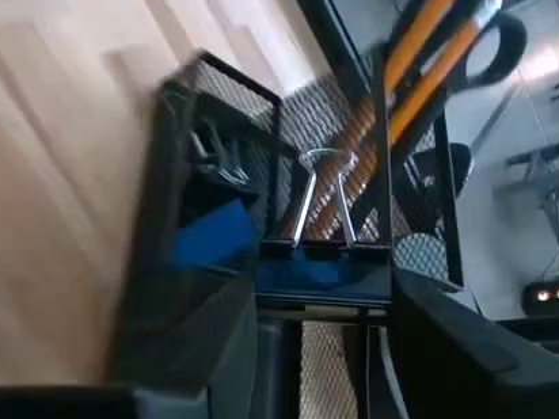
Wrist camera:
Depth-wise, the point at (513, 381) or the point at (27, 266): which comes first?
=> The point at (513, 381).
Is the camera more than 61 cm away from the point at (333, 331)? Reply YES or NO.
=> NO.
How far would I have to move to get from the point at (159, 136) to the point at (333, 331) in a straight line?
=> 15.5 cm.
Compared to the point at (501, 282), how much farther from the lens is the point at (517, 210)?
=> 50.6 cm.
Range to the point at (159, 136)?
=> 22.2 cm.
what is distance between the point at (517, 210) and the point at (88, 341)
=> 368.1 cm.
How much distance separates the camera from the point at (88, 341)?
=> 17.4 cm.
